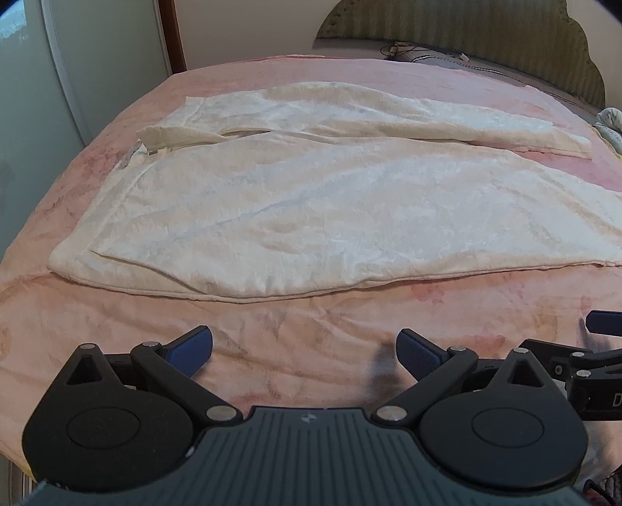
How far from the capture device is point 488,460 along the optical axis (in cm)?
4.0

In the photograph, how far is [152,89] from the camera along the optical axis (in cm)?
107.1

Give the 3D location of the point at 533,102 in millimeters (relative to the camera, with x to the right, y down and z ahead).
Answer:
(619, -442, 529)

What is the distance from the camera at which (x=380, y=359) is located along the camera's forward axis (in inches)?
6.25

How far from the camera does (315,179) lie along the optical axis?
259mm

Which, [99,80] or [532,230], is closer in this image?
[532,230]

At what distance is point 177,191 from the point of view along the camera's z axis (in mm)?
248

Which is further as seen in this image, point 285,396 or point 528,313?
point 528,313

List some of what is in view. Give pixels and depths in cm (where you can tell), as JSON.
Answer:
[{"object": "padded headboard", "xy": [485, 35]}, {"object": "pink bed cover", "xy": [271, 334], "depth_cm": 16.8}, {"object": "white wardrobe door", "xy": [58, 78]}, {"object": "grey pillow", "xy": [466, 64], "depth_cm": 93.1}]

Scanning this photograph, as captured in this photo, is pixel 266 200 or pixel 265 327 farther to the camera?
pixel 266 200

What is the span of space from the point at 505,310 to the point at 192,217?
255 millimetres

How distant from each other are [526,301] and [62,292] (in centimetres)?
38.3

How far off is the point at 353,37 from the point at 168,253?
4.929 ft

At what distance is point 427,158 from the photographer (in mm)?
293

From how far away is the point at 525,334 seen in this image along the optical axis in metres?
0.16

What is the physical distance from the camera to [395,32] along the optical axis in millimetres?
1072

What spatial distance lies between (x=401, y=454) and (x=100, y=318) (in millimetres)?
213

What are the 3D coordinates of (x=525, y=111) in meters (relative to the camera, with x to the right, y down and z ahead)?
(0.508, -0.353, 0.471)
